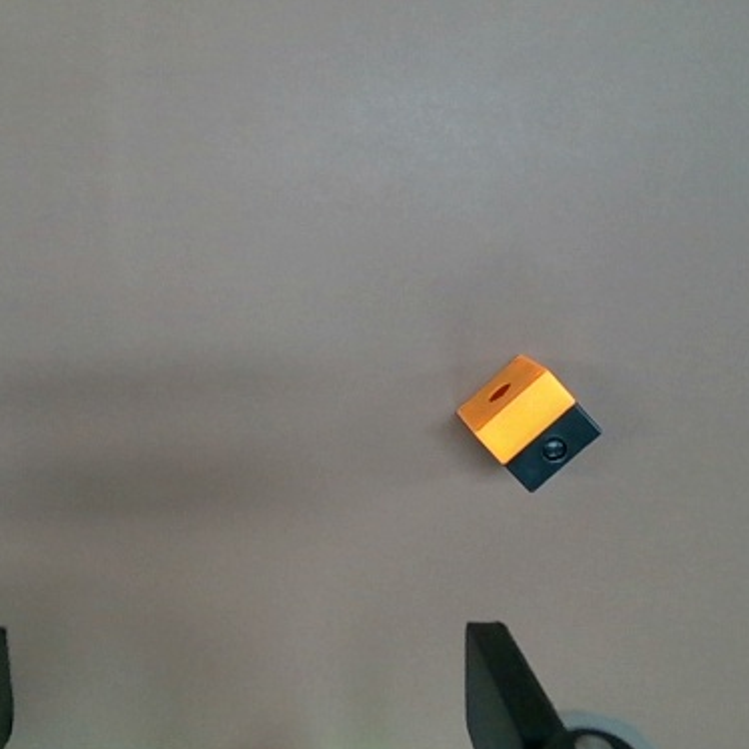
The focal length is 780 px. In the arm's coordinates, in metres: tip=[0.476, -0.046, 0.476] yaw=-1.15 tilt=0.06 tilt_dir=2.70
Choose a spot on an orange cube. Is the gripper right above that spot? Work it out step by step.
Orange cube: at (523, 421)
Spot straight below the gripper: (295, 337)
Gap right in the image: about 0.170 m
Gap up in the image: about -0.055 m
Image right, in the arm's axes = (cos(yaw), sin(yaw)) = (cos(-1.15), sin(-1.15)) = (0.408, -0.913)
Image up, in the arm's axes = (-sin(yaw), cos(yaw)) = (0.913, 0.408)
Move = gap right * image right + gap up * image up = 0.170 * (0.408, -0.913) + (-0.055) * (0.913, 0.408) = (0.019, -0.178) m
New position = tip + move = (0.476, -0.046) + (0.019, -0.178) = (0.495, -0.224) m
Length of the move = sqrt(0.019^2 + (-0.178)^2) = 0.179 m
Lined up (within 0.02 m)? 0.179 >= 0.02, so no
